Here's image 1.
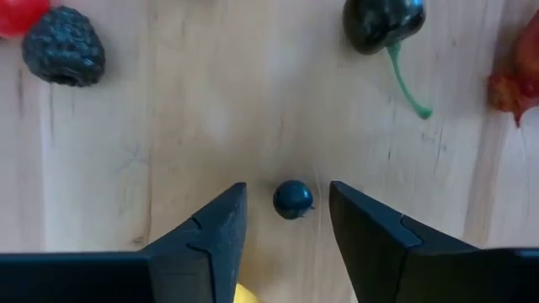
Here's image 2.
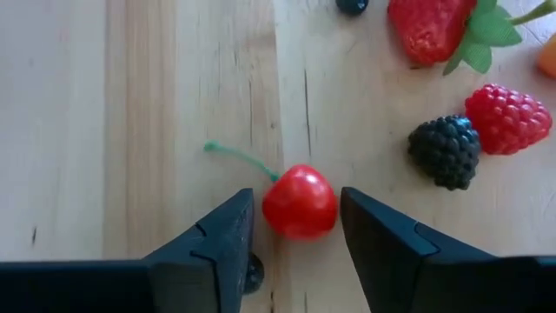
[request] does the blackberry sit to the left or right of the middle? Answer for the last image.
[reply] right
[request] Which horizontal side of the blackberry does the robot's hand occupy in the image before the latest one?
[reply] right
